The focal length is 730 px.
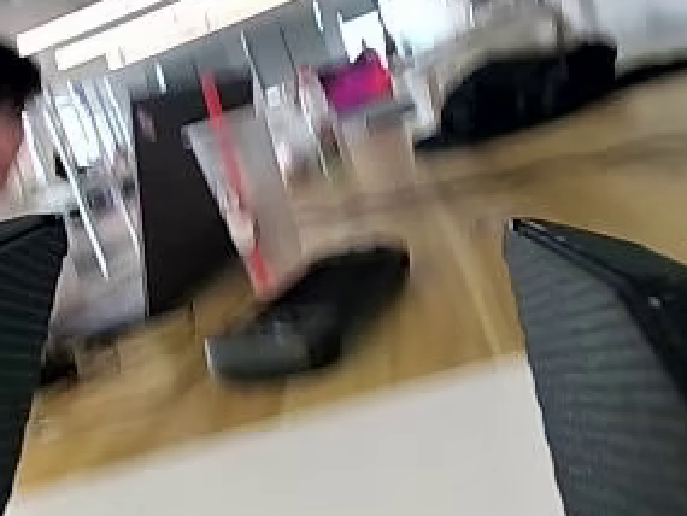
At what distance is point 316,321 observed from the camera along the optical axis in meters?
0.475

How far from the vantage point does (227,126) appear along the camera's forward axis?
65.6 centimetres

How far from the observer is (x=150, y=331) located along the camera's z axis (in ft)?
2.362

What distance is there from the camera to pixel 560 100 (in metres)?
1.132

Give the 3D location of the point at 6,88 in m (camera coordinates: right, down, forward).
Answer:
(-0.419, -0.211, 0.871)

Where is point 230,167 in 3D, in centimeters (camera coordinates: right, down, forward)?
(-10.5, -8.4, 66.5)

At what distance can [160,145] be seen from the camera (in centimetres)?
69.9

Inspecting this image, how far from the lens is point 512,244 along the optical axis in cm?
9.9

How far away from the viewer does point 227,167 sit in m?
0.665

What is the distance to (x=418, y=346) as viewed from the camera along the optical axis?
472 mm

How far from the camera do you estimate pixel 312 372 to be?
47.5 cm
